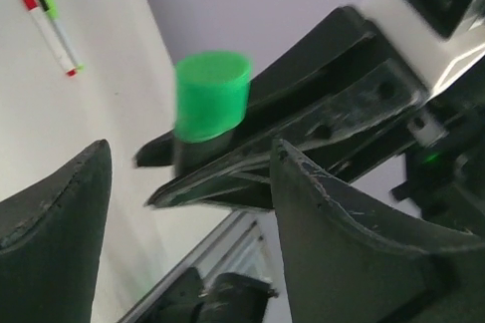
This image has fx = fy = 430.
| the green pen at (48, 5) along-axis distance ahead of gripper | 35.0 cm. |
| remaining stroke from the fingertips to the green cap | 1.7 cm. |
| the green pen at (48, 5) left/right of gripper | Left. |
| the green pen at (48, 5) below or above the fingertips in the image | Above. |
